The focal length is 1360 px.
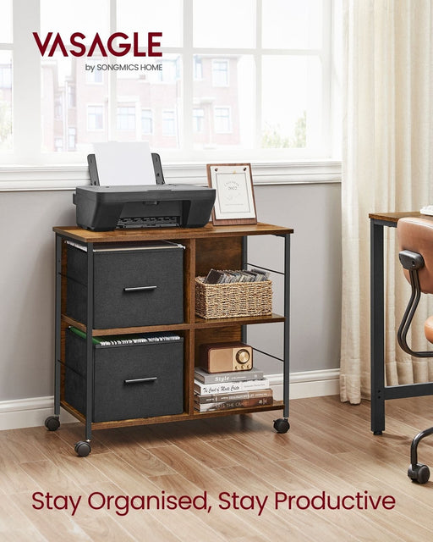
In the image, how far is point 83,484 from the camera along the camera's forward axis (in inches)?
167

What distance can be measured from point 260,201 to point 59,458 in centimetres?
152

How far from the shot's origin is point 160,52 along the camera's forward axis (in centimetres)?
545

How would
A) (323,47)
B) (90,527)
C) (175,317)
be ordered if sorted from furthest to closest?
1. (323,47)
2. (175,317)
3. (90,527)

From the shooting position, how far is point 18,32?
5065 millimetres

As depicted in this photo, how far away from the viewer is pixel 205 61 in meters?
5.58

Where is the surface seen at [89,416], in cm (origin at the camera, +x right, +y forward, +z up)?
(-44, 467, -50)

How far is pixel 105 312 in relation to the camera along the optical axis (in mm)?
4684

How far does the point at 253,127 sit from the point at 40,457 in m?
1.82

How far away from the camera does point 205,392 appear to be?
195 inches

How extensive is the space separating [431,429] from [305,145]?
6.29ft

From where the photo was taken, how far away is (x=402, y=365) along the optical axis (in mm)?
5812

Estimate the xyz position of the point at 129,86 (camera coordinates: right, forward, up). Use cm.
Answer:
(-34, 542, 73)

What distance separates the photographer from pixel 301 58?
5842 millimetres

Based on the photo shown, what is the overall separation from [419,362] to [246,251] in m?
0.97

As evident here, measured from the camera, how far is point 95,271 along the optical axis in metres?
4.66

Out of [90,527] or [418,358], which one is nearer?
[90,527]

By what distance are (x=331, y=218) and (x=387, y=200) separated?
282 millimetres

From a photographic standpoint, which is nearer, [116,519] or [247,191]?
[116,519]

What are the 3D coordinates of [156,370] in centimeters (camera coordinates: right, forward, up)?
(-21, 485, -35)

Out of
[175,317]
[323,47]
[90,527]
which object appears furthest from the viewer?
[323,47]

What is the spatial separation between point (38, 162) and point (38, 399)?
91 centimetres
